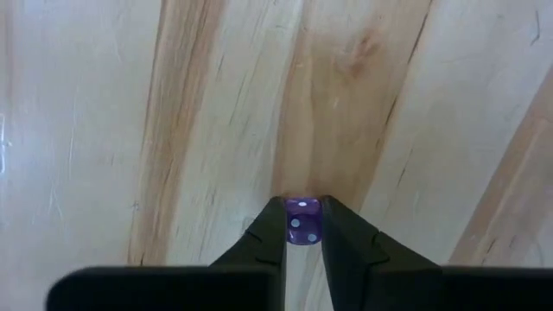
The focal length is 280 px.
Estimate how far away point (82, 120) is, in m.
0.102
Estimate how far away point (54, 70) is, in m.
0.096
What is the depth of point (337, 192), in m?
0.110
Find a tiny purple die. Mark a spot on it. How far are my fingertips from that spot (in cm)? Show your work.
Where the fingertips would meet: at (304, 207), depth ≈ 11.0 cm
Tiny purple die: at (304, 211), depth ≈ 10.3 cm
Ahead = object depth - fingertip depth = 10.3 - 11.0 = -0.7 cm
Right of the fingertips ≈ -0.1 cm
Down from the fingertips ≈ 0.0 cm
Straight-line distance = √(ahead² + right² + down²) = √((-0.7)² + (-0.1)² + 0.0²) = 0.7 cm
